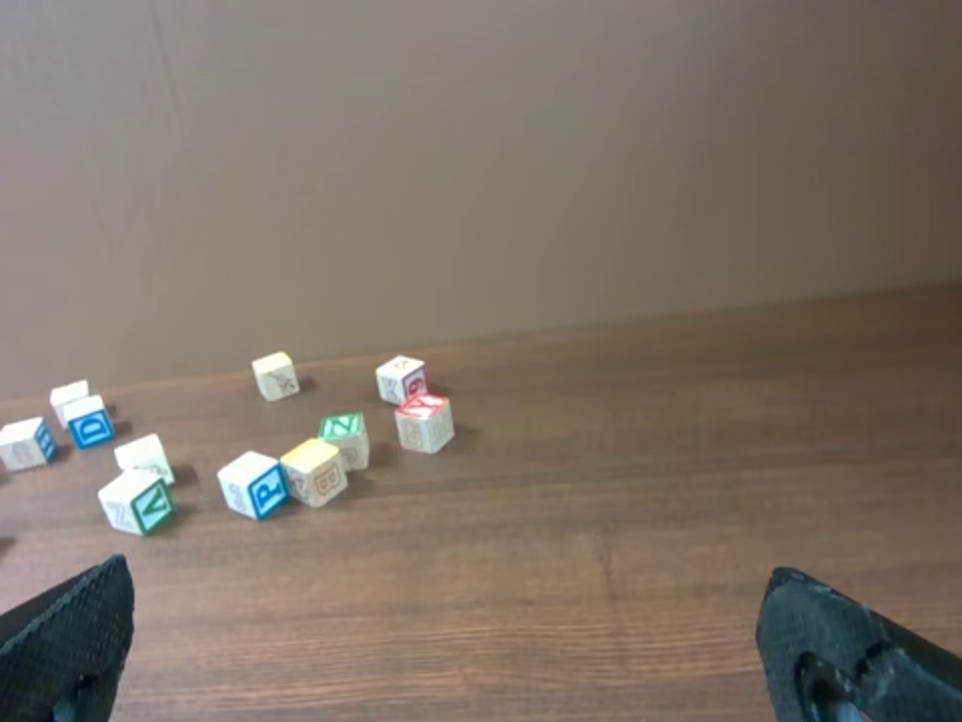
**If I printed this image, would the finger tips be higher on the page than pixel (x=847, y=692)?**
yes

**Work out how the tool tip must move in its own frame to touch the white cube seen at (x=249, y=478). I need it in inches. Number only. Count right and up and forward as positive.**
[-5.1, -6.8, 10.9]

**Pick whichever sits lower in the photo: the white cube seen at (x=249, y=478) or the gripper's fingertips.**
the gripper's fingertips

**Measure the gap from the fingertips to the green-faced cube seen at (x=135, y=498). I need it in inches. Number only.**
15.2

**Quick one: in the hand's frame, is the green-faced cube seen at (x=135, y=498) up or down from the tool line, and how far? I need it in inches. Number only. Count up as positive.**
-7.3

